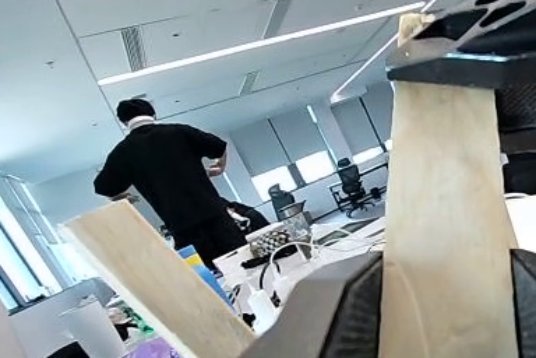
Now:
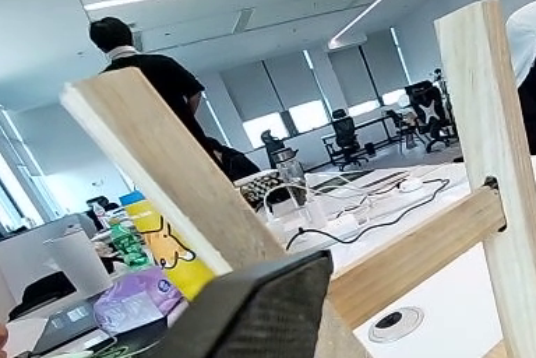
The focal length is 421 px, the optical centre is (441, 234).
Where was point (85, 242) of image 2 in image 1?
[100, 312]
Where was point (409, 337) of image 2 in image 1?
out of view
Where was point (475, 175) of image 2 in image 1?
hidden
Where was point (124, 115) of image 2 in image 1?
[114, 246]
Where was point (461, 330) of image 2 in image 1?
out of view
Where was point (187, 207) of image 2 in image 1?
[174, 323]
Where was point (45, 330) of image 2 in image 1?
out of view
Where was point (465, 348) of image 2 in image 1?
out of view
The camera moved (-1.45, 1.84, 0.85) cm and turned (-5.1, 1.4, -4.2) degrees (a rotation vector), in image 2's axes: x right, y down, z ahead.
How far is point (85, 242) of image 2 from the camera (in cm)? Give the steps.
Same point in image 1: (100, 312)
Lens distortion: small
Without the rotation = (100, 312) rotated by (5.1, -1.4, 4.2) degrees = (83, 249)
Disparity in y = 249 - 242 = 7 px, too small to triangulate
Depth ≈ 106.9 cm
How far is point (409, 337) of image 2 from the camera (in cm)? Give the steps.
Same point in image 1: out of view, so can't triangulate
Depth ≈ 39.5 cm
